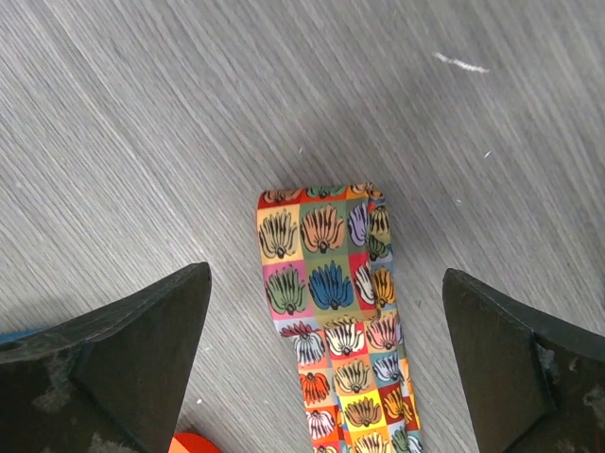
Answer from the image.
**Distance of the spot at (487, 291) from the lens (cm)? Use a full sentence.**
The distance between the lens and the spot at (487, 291) is 11.2 centimeters.

**i need the depth for the spot at (353, 287)
Report lengths in cm. Use a full sentence.**
The spot at (353, 287) has a depth from the camera of 15.4 centimeters.

**Does the camera see the spot at (591, 410) at a greater distance than the spot at (61, 137)? Yes or no?**
no

**Which one is farther, camera-wise: the spot at (386, 48) or the spot at (366, 246)? Use a full sentence.**
In this photo, of the spot at (386, 48) and the spot at (366, 246), the more distant one is the spot at (386, 48).

